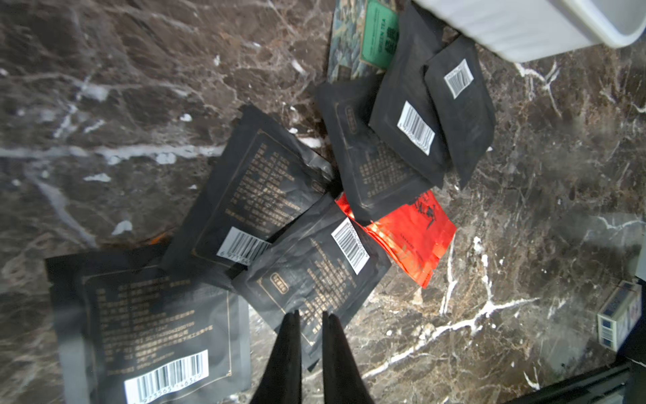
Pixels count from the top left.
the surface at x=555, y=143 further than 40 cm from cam no
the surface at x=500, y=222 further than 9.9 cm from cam yes
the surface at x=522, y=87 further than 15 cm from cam yes
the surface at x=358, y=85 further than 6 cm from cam yes
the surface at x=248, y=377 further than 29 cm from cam no
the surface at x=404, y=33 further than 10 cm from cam yes
